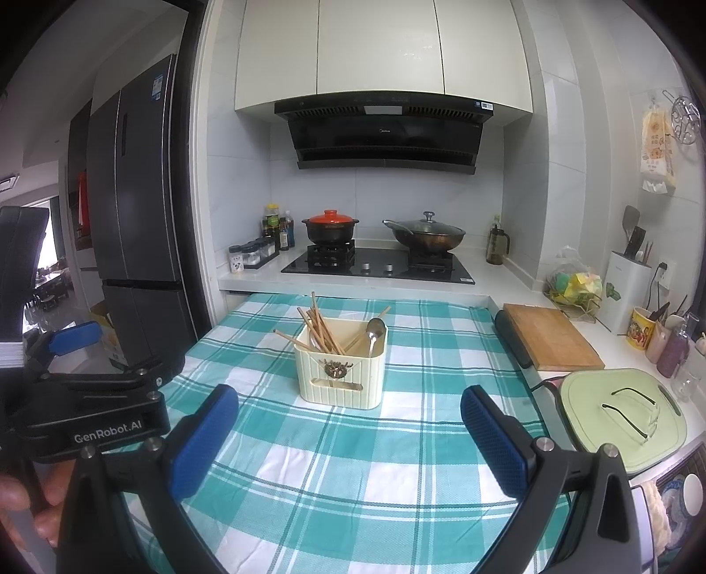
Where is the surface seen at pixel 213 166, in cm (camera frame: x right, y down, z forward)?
(-52.3, -53.7, 85.7)

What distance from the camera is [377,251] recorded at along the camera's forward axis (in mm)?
1317

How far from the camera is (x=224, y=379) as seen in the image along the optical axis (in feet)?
1.81

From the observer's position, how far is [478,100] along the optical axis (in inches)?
28.47

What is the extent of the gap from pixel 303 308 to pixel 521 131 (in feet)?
3.89

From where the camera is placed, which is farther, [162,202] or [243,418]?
[162,202]

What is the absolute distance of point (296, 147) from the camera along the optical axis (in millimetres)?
1130

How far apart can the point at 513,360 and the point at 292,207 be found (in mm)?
1290

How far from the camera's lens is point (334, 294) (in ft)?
3.08

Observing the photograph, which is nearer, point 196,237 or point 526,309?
point 526,309

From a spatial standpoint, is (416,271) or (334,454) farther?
(416,271)

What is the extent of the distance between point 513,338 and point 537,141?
795 mm

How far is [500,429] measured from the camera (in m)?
0.08

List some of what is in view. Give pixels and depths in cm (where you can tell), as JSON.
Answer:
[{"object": "utensil holder", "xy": [339, 368], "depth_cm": 45.1}, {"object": "wooden cutting board", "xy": [549, 337], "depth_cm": 53.6}, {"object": "pale green lid", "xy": [622, 417]}, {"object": "stove", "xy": [380, 265], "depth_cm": 110.3}, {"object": "chopsticks", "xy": [320, 328], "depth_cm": 54.2}]

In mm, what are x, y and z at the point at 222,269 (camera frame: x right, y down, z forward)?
(-518, -149, 1027)

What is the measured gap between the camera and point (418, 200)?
1282 millimetres

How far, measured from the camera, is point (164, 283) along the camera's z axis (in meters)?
1.00

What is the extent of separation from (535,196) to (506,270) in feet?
1.26
